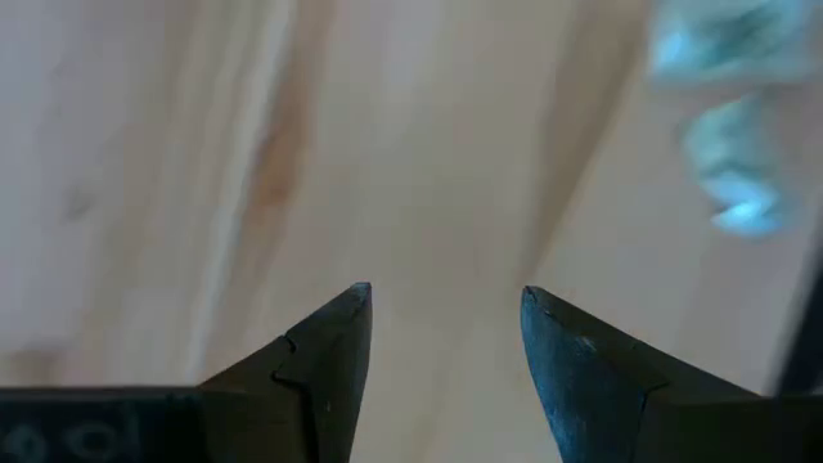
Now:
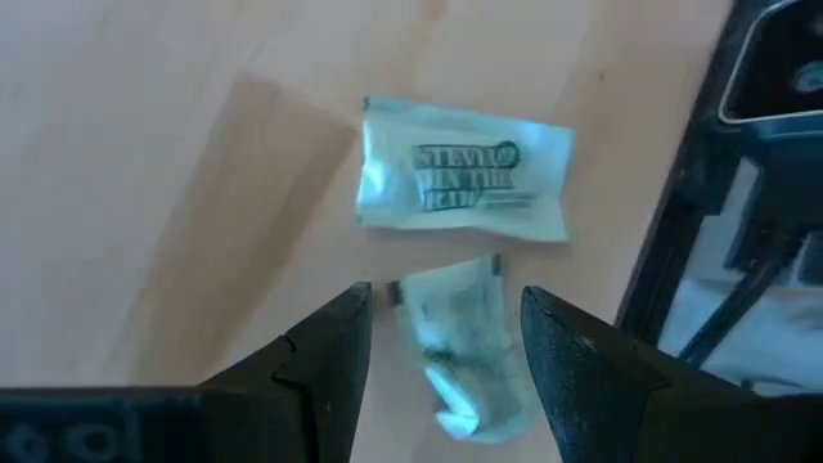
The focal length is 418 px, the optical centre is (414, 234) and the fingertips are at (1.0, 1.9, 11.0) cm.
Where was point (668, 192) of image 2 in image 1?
out of view
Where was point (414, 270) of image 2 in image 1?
[702, 111]
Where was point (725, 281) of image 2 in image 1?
out of view
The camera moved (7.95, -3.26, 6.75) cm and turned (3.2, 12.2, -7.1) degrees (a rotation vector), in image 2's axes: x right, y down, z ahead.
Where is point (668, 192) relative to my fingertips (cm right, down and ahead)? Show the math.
In image 1: out of view, so can't triangulate
Depth by eye ≈ 14.2 cm
Right of the camera = (x - centre x) * depth / focal length = (668 - 414) * 14.2 / 418 = 8.6 cm
Down from the camera = (y - centre y) * depth / focal length = (192 - 234) * 14.2 / 418 = -1.4 cm
Offset = (right, down, depth) - fingertips = (8.6, -1.4, 14.2) - (1.0, 1.9, 11.0) = (7.6, -3.3, 3.2) cm
Between the fingers? no
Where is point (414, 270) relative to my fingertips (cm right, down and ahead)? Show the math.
In image 1: (702, 111)
Lens distortion: small
Corrected for the turn = (702, 111) rotated by (-3.2, -12.2, 7.1) degrees = (593, 175)
Parallax in x = 593 - 414 = 179 px
Pixels from centre = 593 - 414 = 179 px
Depth = (focal length * move right - pixels from centre * move ahead) / parallax = (418 * 7.95 - 179 * 6.75) / 179 = (3323.1 - 1208.25) / 179 = 2114.85 / 179 = 11.8 cm
Right of the camera = (x - centre x) * depth / focal length = (414 - 414) * 11.8 / 418 = 0.0 cm
Down from the camera = (y - centre y) * depth / focal length = (270 - 234) * 11.8 / 418 = 1.0 cm
Offset = (right, down, depth) - fingertips = (0.0, 1.0, 11.8) - (1.0, 1.9, 11.0) = (-1.0, -0.9, 0.8) cm
Between the fingers? maybe
